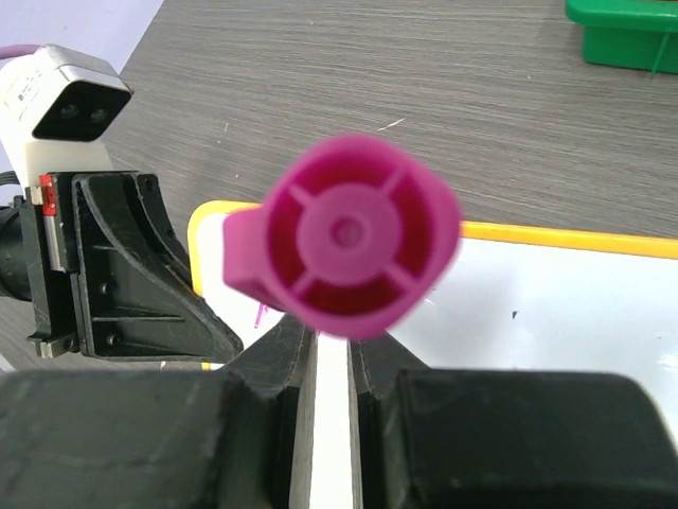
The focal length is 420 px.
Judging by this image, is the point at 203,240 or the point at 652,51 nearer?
the point at 203,240

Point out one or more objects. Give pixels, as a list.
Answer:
- smooth magenta plastic marker cap [350, 239]

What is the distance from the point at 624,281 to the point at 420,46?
0.305 m

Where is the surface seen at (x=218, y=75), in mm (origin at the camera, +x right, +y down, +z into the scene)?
(-140, -205, 474)

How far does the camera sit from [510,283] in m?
0.155

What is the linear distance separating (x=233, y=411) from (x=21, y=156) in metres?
0.228

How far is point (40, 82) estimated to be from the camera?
0.639 ft

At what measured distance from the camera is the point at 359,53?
1.307ft

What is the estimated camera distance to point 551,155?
293 millimetres

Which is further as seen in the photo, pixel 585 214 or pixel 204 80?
pixel 204 80

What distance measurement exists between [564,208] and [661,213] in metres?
0.054

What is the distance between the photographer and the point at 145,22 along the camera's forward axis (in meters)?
0.581

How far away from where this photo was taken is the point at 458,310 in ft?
0.544

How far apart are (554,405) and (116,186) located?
23.9 cm

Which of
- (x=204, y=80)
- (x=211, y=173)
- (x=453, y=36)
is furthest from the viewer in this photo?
(x=204, y=80)

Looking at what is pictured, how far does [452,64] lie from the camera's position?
351mm

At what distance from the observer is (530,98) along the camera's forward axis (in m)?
0.314

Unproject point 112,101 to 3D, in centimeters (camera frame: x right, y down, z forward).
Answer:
(-12.3, -8.3, 22.2)
